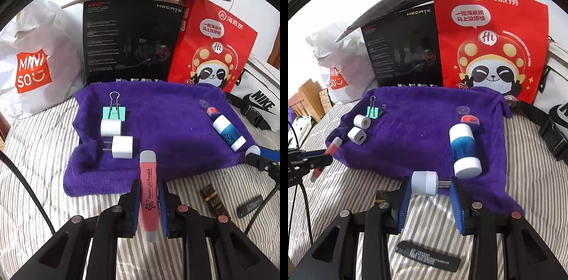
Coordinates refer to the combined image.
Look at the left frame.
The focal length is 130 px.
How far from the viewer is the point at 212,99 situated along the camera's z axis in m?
0.307

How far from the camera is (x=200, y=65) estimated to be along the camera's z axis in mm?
270

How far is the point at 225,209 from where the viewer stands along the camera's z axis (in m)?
0.148

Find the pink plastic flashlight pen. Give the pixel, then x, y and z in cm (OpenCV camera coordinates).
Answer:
(149, 194), at (0.8, 4.8, 11.0)

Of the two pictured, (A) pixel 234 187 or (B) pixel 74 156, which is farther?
(A) pixel 234 187

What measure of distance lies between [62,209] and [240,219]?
282mm

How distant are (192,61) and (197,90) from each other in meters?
0.076

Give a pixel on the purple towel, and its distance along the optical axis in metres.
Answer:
(162, 133), 0.231 metres

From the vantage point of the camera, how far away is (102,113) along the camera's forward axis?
9.67 inches

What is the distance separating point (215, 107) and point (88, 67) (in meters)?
0.335

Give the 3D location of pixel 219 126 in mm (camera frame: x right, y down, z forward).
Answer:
(159, -30, 230)

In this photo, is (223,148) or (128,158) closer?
(128,158)

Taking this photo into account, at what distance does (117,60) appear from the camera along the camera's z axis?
0.260 meters

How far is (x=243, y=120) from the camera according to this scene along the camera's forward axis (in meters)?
0.308

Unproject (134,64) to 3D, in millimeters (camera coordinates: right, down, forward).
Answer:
(-14, -179, 277)

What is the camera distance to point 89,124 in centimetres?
20.0

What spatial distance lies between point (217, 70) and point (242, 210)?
13.33 inches

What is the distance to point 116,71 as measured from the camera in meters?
0.285

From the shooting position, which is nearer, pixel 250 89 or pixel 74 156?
pixel 74 156
